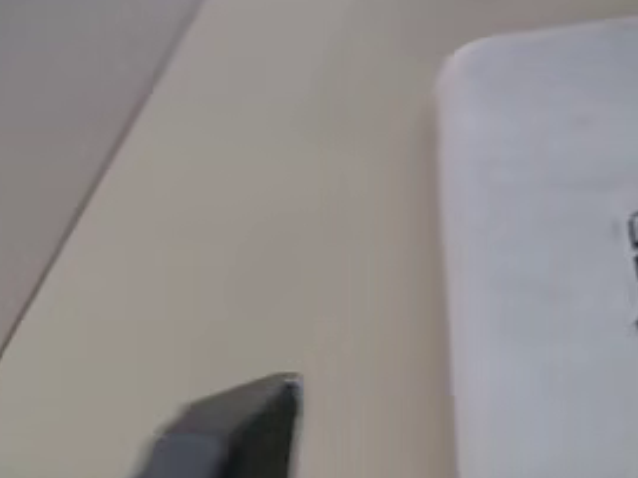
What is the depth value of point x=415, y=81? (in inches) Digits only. 11.3
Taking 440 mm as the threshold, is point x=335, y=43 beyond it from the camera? no
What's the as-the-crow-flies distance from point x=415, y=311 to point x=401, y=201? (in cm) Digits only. 3.8
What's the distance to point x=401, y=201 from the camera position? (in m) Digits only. 0.253
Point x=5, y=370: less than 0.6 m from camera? yes
